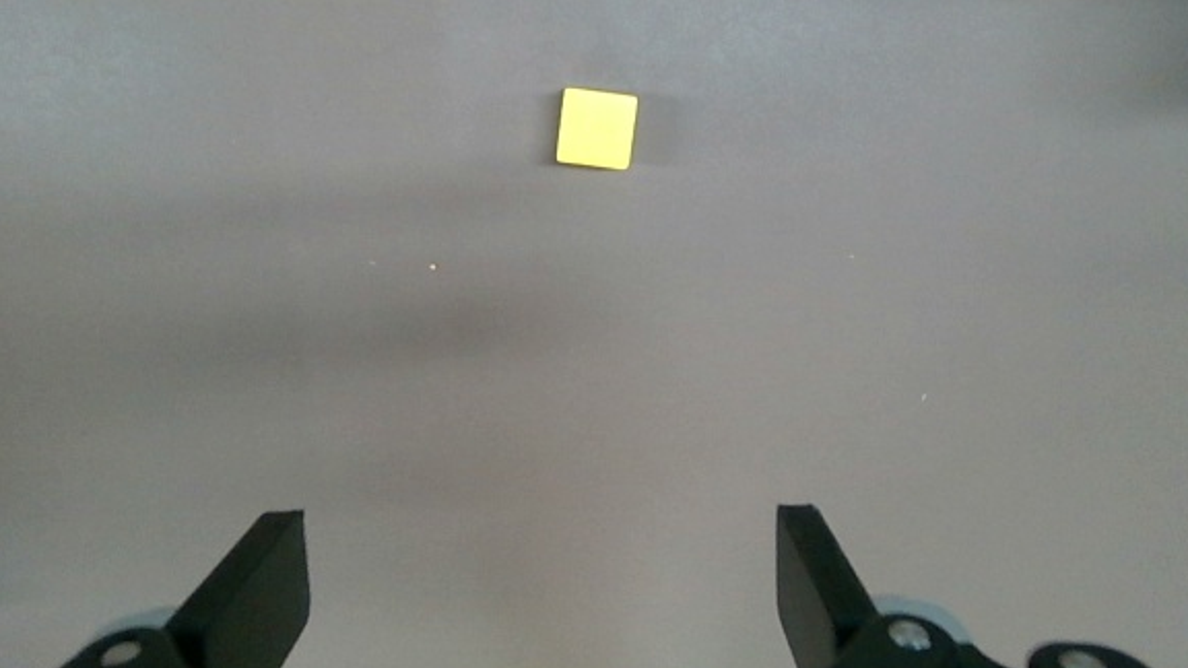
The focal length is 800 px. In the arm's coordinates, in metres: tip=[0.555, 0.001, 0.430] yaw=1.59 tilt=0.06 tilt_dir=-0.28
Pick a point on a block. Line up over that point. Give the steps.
Block: at (597, 126)
Where the gripper would land: (583, 214)
Error right in the picture: about 0.010 m
Error up in the picture: about 0.066 m
Picture right, in the arm's axes = (cos(yaw), sin(yaw)) = (cos(1.59), sin(1.59)) = (-0.019, 1.000)
Picture up, in the arm's axes = (-sin(yaw), cos(yaw)) = (-1.000, -0.019)
Move = error right * picture right + error up * picture up = 0.010 * (-0.019, 1.000) + 0.066 * (-1.000, -0.019) = (-0.066, 0.009) m
New position = tip + move = (0.555, 0.001) + (-0.066, 0.009) = (0.489, 0.010) m
Distance to move = sqrt((-0.066)^2 + 0.009^2) = 0.067 m
Lined up before the move (within 0.02 m)? 0.067 >= 0.02, so no
